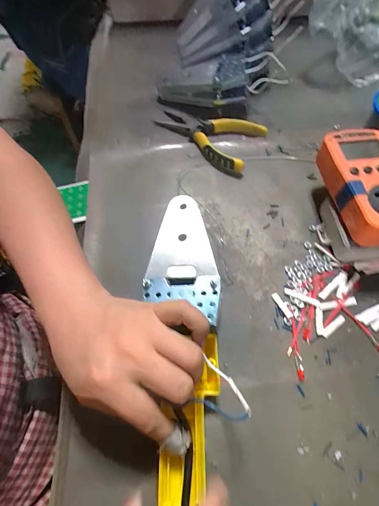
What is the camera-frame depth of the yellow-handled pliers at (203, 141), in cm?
38.1
